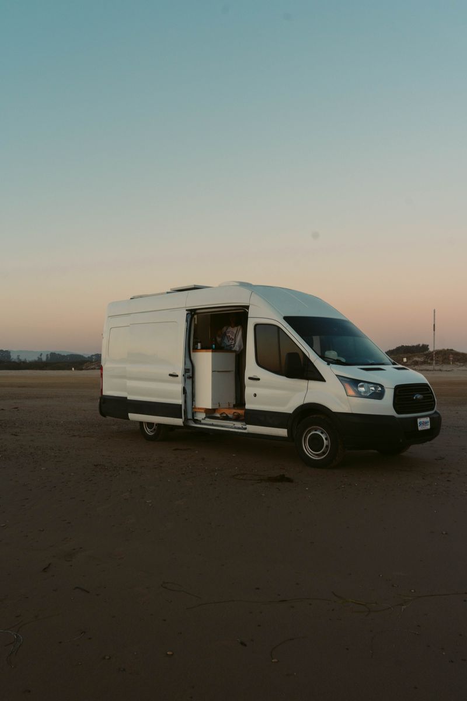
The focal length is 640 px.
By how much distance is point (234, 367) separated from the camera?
1195 cm

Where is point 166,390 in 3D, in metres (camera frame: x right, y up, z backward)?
(-1.26, -0.75, -11.86)

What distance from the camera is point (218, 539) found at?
5871 mm

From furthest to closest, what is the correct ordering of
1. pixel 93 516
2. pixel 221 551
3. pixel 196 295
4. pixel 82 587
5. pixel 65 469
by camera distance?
pixel 196 295, pixel 65 469, pixel 93 516, pixel 221 551, pixel 82 587

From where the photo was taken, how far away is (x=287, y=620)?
4117mm

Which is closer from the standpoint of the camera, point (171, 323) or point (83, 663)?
point (83, 663)

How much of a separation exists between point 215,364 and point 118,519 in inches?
205

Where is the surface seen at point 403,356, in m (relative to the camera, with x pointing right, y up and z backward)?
(18.30, -0.60, -68.62)

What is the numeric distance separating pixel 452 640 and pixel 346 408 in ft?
17.7

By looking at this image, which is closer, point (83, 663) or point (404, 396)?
point (83, 663)

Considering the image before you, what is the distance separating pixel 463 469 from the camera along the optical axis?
923cm

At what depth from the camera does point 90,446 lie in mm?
11711

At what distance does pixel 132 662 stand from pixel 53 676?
1.40 feet

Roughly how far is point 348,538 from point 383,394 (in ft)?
11.9

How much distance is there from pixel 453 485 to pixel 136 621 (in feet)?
17.5

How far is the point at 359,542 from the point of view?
18.9 ft

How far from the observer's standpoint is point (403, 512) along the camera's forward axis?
22.5 ft

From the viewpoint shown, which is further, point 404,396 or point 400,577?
point 404,396

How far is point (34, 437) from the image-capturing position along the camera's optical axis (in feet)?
41.7

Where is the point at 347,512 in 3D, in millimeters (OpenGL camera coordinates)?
(1230, -1745, -6852)

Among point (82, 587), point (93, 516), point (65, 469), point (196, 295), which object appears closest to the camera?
point (82, 587)

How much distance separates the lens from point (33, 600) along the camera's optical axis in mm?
4434

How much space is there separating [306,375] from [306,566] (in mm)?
4739
